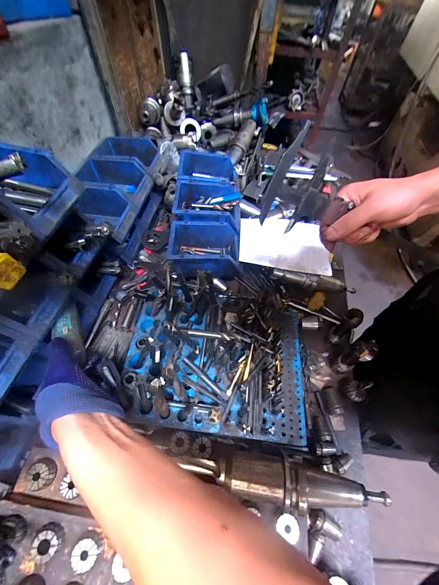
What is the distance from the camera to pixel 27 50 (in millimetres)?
388

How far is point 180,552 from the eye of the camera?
15.3cm

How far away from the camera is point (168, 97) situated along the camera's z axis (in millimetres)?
722

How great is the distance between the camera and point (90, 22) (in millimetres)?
468

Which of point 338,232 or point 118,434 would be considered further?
point 338,232

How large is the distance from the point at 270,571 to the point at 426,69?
262.1 centimetres

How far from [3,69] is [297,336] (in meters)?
0.641

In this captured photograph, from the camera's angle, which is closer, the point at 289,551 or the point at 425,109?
the point at 289,551

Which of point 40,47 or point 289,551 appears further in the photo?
point 40,47

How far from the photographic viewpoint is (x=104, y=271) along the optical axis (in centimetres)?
47.4

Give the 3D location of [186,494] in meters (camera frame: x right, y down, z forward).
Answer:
(-0.026, 0.159, 0.184)

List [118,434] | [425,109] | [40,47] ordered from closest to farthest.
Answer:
[118,434] → [40,47] → [425,109]

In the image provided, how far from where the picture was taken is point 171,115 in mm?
655

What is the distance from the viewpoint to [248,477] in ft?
0.964

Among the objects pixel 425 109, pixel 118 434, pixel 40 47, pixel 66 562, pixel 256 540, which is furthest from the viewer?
pixel 425 109

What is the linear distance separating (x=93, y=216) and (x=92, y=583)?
582mm

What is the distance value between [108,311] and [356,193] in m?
0.465

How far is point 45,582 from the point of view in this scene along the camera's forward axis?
0.249 metres

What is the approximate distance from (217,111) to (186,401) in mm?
810

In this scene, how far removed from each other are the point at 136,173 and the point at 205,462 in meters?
0.586

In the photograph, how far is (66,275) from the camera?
13.06 inches

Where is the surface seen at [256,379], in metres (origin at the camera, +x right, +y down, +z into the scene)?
(0.062, 0.144, 0.386)

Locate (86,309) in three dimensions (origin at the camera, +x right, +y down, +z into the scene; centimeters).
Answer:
(-24.9, 3.3, 43.8)
